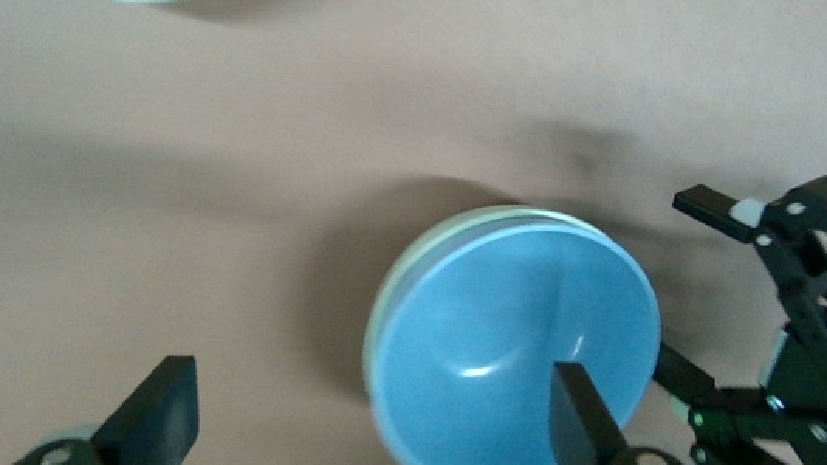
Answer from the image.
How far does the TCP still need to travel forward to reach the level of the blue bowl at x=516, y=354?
15.0 cm.
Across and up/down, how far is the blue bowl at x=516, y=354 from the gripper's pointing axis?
Right 6.5 cm and down 5.1 cm.
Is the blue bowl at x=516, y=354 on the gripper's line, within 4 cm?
Nope.
